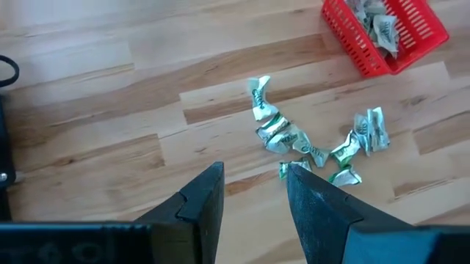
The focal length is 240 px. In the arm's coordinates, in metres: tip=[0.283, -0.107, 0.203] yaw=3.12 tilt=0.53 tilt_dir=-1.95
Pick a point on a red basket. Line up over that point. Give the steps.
Red basket: at (420, 28)
Where the gripper would land: (213, 171)
Offset right in the image ≈ 0.294 m
Offset up in the image ≈ 0.205 m
Image right, in the arm's axes = (cos(yaw), sin(yaw)) = (cos(3.12), sin(3.12)) = (-1.000, 0.022)
Image up, in the arm's axes = (-sin(yaw), cos(yaw)) = (-0.022, -1.000)
Move = offset right × image right + offset up × image up = 0.294 × (-1.000, 0.022) + 0.205 × (-0.022, -1.000) = (-0.299, -0.199) m
New position = tip + move = (0.283, -0.107) + (-0.299, -0.199) = (-0.016, -0.306) m
Length of the move = √((-0.299)² + (-0.199)²) = 0.359 m
Already lined up (within 0.02 m)? 0.359 ≥ 0.02, so no
